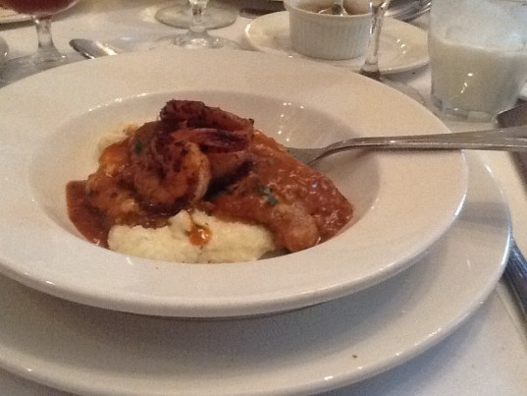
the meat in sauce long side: 15.6 centimeters
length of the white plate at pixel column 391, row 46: 14.9 centimeters
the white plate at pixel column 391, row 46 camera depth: 80.1 centimeters
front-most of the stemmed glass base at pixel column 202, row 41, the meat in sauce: the meat in sauce
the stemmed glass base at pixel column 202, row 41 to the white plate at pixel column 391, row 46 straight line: 15.5 centimeters
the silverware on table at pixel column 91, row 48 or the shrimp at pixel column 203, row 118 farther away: the silverware on table
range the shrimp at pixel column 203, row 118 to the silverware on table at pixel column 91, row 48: 21.1 centimeters
